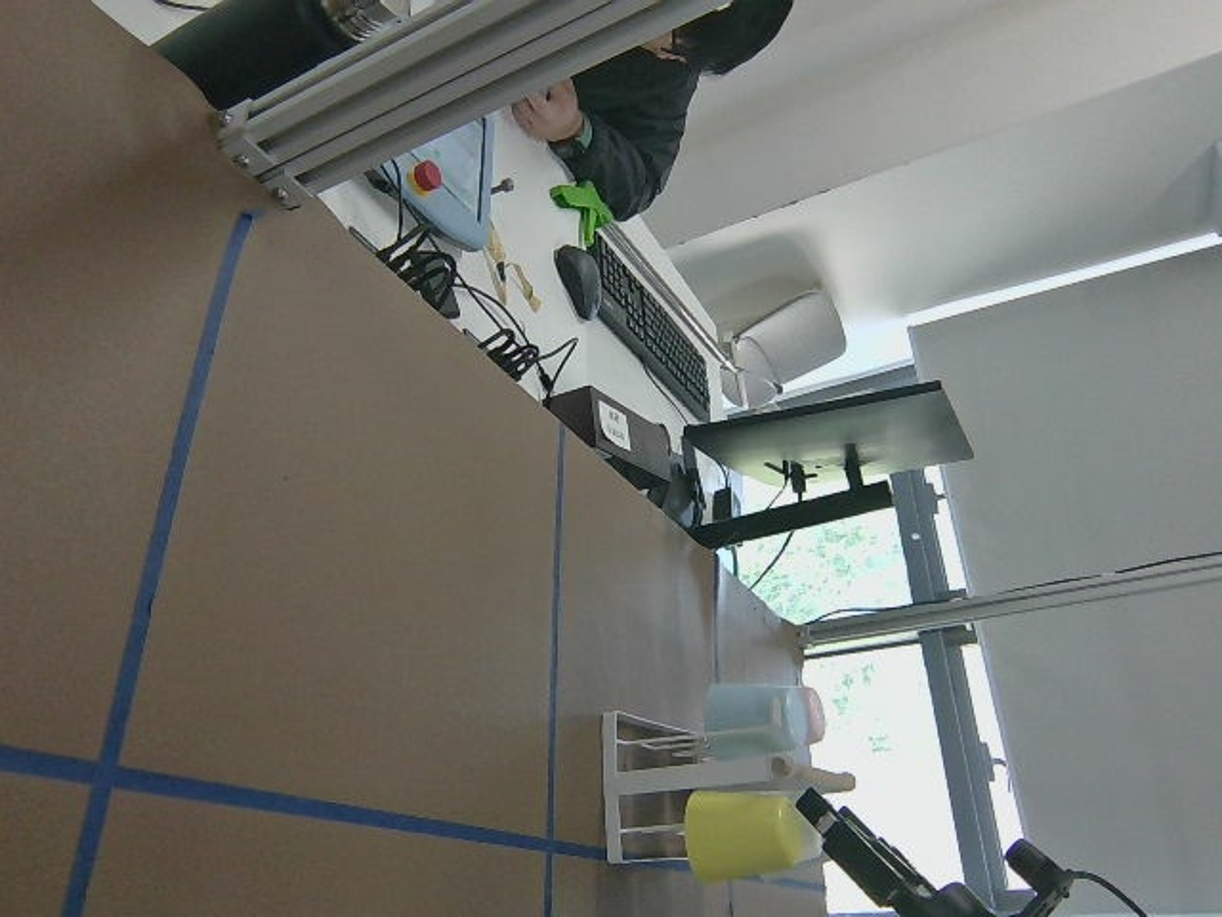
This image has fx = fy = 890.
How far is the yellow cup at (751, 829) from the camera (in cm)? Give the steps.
Actual size ~ 6.6 cm
Endpoints: (751, 793), (751, 875)
Apparent size = 875 - 793 = 82 px
Depth = focal length * actual size / apparent size = 890 * 6.6 / 82 = 71.6 cm
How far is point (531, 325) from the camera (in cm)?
112.4
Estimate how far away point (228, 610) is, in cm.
49.0
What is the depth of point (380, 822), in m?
0.556
